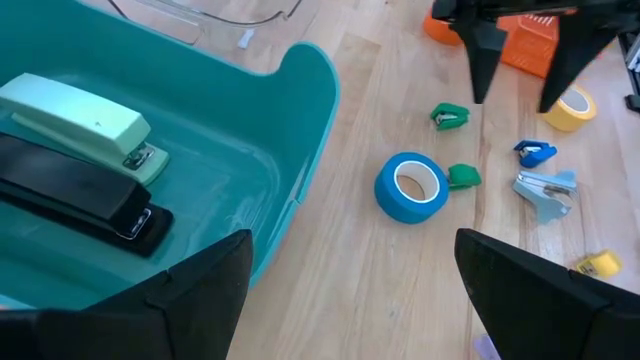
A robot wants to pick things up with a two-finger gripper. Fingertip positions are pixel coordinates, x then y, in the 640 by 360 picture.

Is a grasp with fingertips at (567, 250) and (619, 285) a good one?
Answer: Yes

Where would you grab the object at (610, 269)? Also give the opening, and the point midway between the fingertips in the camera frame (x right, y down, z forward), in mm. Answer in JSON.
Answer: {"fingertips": [[576, 247], [612, 279]], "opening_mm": 39, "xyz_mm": [254, 75, 300]}

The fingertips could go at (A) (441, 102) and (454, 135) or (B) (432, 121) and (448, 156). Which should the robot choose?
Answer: A

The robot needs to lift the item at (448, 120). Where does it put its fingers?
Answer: [[438, 99], [457, 138]]

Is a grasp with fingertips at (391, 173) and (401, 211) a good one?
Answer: No

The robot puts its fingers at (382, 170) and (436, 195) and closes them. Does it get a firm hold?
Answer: No

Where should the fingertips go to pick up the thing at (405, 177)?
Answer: [[373, 161], [442, 222]]

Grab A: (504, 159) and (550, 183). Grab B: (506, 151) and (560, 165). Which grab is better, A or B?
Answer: B

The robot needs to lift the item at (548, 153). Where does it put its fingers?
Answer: [[509, 141], [553, 166]]

